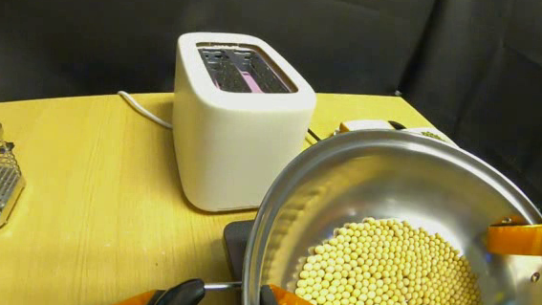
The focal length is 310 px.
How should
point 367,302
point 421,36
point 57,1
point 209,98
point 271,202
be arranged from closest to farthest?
point 271,202, point 367,302, point 209,98, point 57,1, point 421,36

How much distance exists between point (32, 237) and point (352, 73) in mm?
877

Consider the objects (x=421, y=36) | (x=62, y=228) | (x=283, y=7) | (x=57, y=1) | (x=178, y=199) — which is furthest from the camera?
(x=421, y=36)

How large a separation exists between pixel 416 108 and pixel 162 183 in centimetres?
92.0

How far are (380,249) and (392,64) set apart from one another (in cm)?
85.2

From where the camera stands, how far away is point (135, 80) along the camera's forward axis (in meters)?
0.62

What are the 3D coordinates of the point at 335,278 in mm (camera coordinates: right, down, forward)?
(50, 102, 204)

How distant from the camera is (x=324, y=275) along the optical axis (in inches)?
8.05

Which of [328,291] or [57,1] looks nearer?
[328,291]

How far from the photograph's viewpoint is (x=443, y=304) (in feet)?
0.64

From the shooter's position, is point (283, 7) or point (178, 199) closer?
point (178, 199)

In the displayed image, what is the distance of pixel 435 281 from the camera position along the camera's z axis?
0.695 ft

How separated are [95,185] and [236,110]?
0.763 feet

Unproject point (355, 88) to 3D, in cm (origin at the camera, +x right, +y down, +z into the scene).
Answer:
(26.5, -22.1, 91.7)

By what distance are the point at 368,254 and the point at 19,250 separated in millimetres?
351

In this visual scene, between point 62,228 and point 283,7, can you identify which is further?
point 283,7

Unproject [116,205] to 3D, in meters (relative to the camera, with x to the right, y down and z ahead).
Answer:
(-0.183, 0.073, 0.333)

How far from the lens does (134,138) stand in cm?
43.6

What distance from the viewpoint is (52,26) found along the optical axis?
17.50 inches

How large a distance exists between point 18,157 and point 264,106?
1.227 feet

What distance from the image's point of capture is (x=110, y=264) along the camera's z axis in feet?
0.89

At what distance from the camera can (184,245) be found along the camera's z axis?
12.39 inches

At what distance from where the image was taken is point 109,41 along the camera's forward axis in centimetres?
53.1
